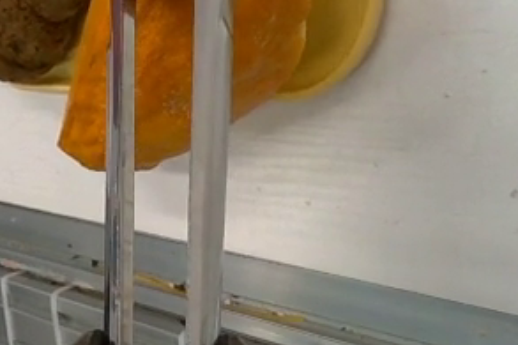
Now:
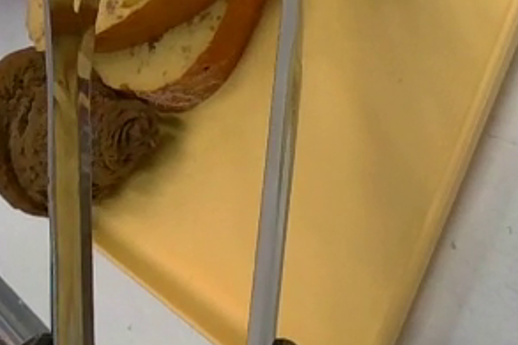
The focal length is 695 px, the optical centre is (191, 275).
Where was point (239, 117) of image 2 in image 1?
out of view
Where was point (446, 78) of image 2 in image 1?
out of view
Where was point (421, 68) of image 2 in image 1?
out of view
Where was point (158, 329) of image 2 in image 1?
hidden
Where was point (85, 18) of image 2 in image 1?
out of view
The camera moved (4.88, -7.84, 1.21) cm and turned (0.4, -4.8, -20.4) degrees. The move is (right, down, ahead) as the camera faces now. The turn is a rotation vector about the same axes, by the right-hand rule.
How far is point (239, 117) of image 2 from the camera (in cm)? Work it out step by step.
In image 1: out of view, so can't triangulate
Depth: about 25.4 cm
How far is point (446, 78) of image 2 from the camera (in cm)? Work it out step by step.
In image 1: out of view, so can't triangulate
Depth: about 19.2 cm
